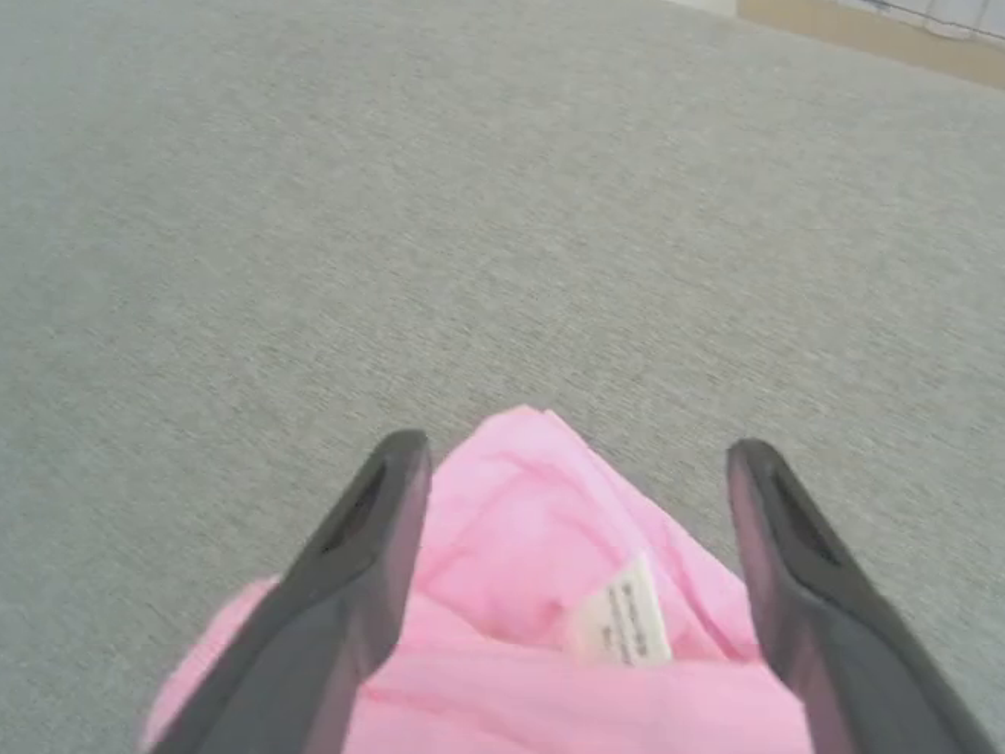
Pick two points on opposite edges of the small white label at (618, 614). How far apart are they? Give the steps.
True size ≈ 2.5 cm
Opposite edges: (567, 626), (658, 606)
Size in pixels = √((658 − 567)² + (626 − 606)²) = 93 px
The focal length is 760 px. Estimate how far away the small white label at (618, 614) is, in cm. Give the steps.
Depth = focal length × true size / size in pixels = 760 × 2.5 / 93 = 20.4 cm
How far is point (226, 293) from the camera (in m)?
0.28
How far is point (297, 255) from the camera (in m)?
0.29
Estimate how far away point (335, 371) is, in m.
0.26
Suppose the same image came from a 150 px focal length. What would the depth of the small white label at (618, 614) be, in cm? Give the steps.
Depth = focal length × true size / size in pixels = 150 × 2.5 / 93 = 4.0 cm
